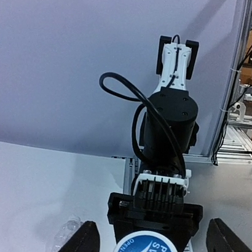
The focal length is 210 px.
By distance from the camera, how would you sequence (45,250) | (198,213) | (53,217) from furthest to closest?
(53,217)
(45,250)
(198,213)

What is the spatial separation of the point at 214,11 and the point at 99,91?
46.7 centimetres

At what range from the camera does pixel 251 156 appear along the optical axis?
0.80 m

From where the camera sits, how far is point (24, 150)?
71.9 centimetres

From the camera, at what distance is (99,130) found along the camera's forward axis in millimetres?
758

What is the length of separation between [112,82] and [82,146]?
0.895 feet

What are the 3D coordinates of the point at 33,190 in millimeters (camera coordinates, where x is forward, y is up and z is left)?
(557, -188, 272)

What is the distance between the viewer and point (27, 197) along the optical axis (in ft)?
1.74

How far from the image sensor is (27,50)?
2.067ft

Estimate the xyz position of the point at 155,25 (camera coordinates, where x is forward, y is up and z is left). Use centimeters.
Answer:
(59.2, 31.1, -8.8)

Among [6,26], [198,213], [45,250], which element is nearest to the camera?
[198,213]

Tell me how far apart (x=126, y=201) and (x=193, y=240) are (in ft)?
1.12

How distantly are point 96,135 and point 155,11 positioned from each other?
473 mm

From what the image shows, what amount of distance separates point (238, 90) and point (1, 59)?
848mm

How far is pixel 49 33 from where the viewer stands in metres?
0.61

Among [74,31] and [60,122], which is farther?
[60,122]

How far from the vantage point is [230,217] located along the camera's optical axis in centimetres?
51.3

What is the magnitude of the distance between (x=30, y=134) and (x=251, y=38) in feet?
2.89

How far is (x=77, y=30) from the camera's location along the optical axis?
0.60 meters

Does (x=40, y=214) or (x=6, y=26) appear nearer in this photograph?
(x=40, y=214)

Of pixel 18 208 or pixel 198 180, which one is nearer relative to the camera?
pixel 18 208

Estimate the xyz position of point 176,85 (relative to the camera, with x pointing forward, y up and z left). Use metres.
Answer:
(0.373, 0.074, -0.093)

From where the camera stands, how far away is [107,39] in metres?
0.62
